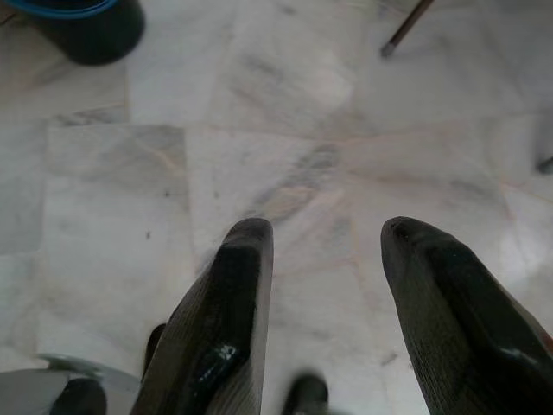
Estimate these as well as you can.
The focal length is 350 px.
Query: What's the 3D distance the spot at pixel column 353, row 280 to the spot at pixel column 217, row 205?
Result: 31.5 cm
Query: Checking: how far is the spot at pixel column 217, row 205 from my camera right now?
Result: 73.3 cm
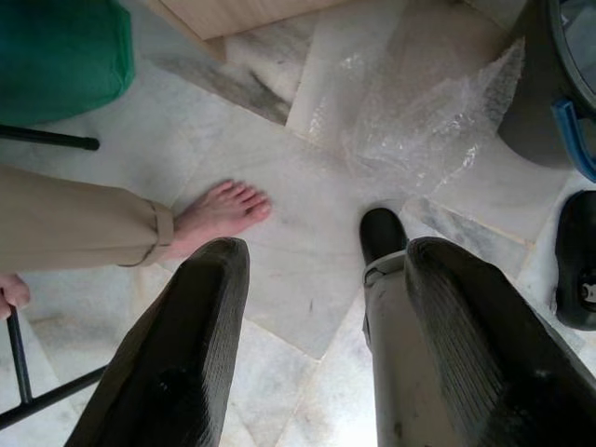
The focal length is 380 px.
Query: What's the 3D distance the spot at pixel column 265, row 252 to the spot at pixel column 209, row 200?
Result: 13.0 cm
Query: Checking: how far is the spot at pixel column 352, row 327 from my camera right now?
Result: 60.7 cm
